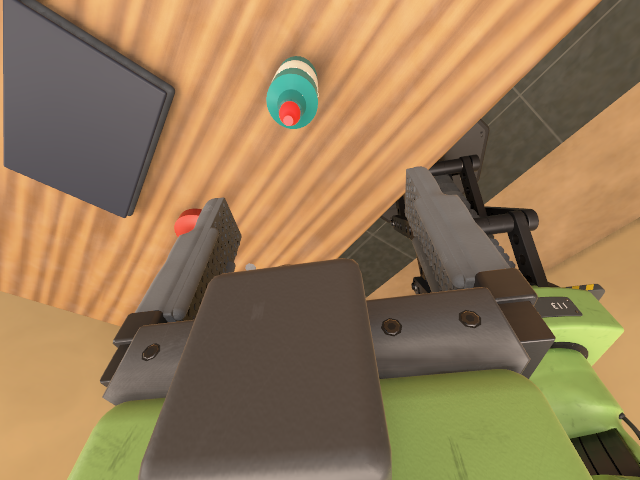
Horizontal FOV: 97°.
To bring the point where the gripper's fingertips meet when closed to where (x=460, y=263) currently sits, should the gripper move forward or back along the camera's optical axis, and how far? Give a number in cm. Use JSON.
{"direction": "back", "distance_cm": 6.6}

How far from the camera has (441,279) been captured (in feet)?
0.359

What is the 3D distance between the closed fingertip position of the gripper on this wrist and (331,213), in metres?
0.431

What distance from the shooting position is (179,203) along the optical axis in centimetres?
56.6

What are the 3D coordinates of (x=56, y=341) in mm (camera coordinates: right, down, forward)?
(-1366, 526, 1481)

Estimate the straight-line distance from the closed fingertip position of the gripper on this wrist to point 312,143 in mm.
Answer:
365

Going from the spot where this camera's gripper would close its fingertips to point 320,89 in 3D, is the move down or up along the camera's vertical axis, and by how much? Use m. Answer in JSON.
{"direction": "up", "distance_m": 0.211}

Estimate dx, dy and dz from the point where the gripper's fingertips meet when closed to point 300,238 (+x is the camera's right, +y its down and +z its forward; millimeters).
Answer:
(-41, 16, 471)

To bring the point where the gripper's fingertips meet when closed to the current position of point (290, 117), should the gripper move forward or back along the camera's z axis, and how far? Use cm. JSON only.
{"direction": "forward", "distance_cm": 12.5}

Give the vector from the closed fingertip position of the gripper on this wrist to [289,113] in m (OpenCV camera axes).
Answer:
(-0.029, -0.107, 0.129)

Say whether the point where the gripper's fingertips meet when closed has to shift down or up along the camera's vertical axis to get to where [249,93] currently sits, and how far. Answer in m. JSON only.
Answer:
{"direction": "up", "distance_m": 0.206}

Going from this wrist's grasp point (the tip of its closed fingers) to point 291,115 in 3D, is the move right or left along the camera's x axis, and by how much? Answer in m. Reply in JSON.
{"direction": "left", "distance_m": 0.027}

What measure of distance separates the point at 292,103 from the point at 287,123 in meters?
0.025

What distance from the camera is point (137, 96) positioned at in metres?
0.408

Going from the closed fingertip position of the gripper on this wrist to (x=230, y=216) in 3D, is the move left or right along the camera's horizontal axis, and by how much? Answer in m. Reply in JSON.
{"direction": "left", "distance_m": 0.047}

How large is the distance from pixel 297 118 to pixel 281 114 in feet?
0.055

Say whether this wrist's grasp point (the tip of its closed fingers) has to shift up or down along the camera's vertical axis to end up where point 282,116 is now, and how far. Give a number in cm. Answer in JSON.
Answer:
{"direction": "up", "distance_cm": 10.6}

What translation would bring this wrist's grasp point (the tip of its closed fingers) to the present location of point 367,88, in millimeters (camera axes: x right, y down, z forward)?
(74, -212, 280)

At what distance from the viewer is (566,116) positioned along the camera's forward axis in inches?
48.56

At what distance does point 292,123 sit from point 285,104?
2.3 centimetres
